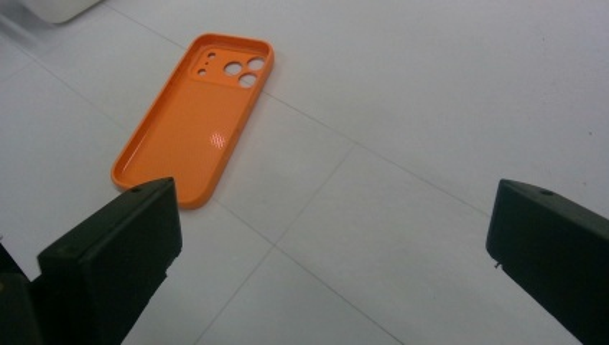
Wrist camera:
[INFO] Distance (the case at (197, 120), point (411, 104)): 16.7 cm
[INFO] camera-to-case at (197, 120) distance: 24.6 cm
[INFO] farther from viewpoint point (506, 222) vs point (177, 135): Point (177, 135)
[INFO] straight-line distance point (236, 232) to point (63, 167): 15.0 cm
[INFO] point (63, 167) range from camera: 23.7 cm
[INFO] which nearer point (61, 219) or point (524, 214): Point (524, 214)
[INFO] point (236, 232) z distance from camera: 20.3 cm
